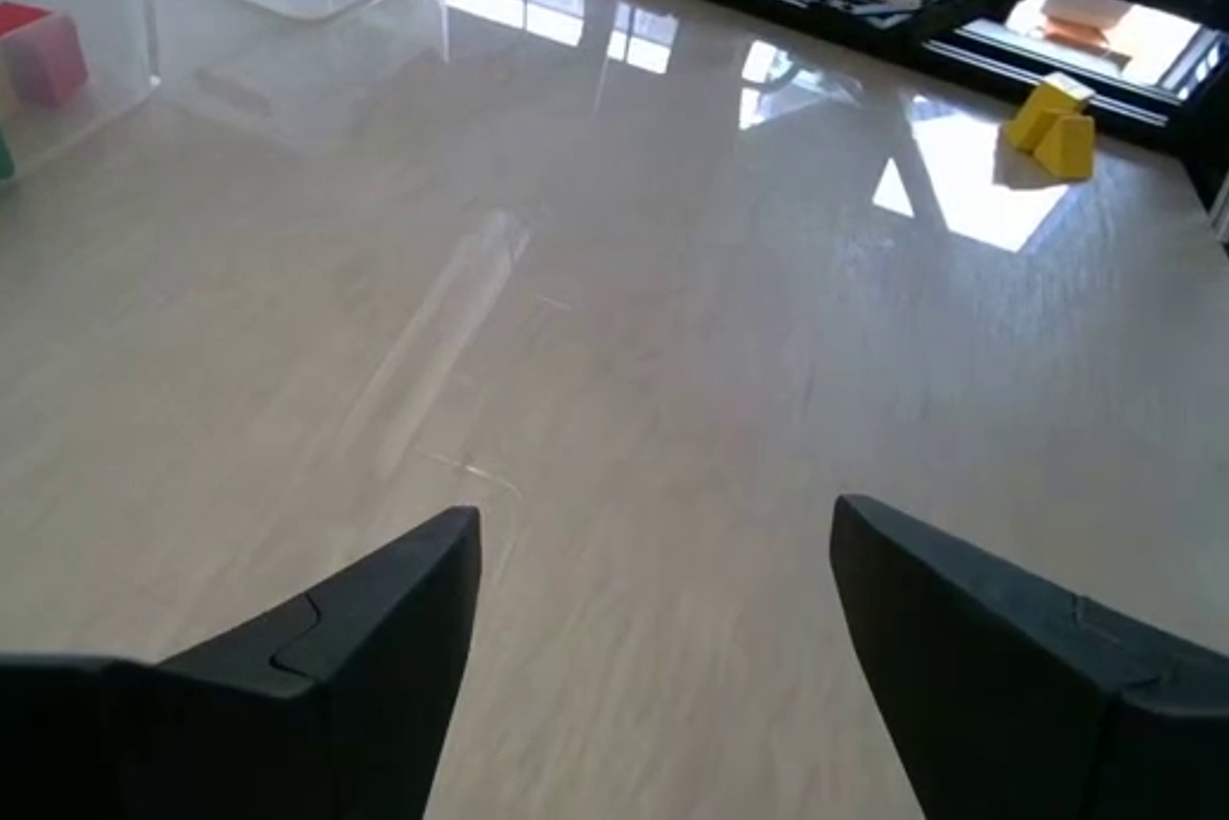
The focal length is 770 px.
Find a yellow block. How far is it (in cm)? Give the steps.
Pixel: (1060, 95)
Opposite edges: (1020, 148), (1073, 81)
Apparent span = √((1073 − 1020)² + (148 − 81)²) = 85 px
True span ≈ 5.9 cm
Depth = focal length × true span / apparent span = 770 × 5.9 / 85 = 53.4 cm
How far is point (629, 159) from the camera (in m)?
0.408
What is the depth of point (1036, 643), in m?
0.064
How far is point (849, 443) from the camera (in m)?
0.304
